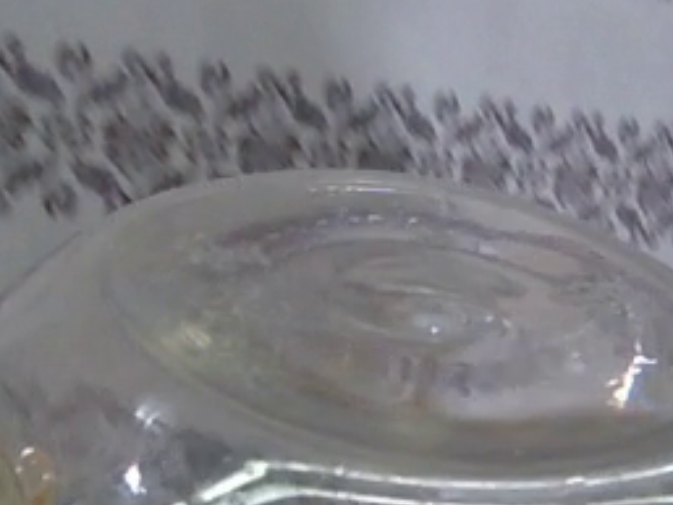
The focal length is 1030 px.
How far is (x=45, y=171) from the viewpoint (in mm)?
414

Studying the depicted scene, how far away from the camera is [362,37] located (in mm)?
464

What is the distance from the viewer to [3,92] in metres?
0.399

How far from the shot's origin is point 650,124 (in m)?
0.557

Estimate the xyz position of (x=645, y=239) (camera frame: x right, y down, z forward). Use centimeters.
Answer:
(17.4, -0.7, 57.9)

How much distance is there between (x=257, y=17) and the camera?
0.438 metres

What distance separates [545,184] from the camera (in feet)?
1.754

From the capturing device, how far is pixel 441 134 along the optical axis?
497mm

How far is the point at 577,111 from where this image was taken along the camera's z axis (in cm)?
53.2

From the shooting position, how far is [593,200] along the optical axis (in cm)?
55.3

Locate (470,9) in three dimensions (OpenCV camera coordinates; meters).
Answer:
(0.063, -0.114, 0.485)

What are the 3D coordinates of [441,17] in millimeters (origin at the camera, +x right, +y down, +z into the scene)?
(49, -109, 479)
